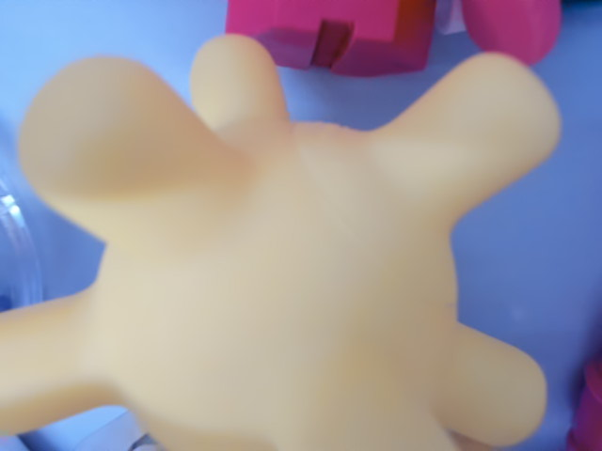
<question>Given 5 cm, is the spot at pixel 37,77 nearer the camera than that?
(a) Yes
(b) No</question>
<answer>(b)</answer>
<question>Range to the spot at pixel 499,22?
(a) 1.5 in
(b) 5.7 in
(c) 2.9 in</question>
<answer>(c)</answer>
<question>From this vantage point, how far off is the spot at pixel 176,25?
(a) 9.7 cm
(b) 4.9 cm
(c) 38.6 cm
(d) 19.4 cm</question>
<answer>(a)</answer>
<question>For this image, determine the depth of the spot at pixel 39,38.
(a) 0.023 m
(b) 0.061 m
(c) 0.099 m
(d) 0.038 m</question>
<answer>(c)</answer>
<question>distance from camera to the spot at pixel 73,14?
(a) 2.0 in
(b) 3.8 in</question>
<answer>(b)</answer>
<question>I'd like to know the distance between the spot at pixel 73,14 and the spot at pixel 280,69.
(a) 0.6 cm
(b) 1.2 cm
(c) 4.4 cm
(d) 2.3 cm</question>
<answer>(c)</answer>
